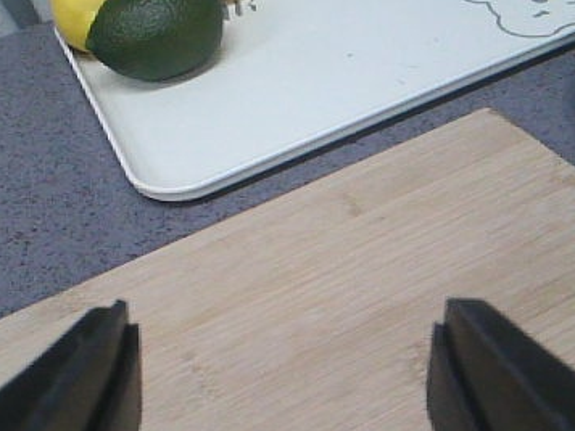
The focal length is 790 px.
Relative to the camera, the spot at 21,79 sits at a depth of 0.538 m.
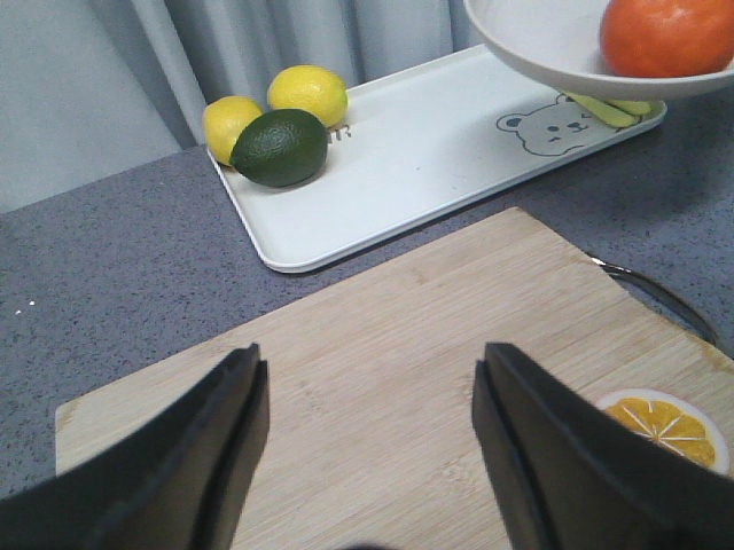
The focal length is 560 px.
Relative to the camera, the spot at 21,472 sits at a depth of 0.317 m.
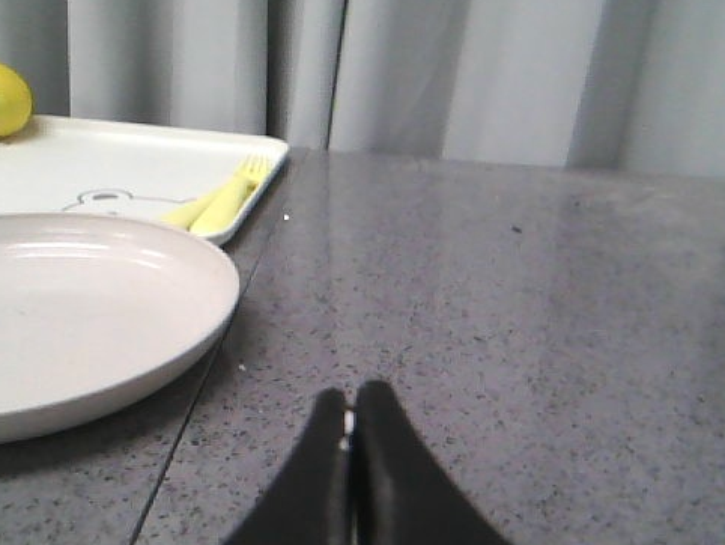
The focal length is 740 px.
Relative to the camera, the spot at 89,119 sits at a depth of 0.664 m.
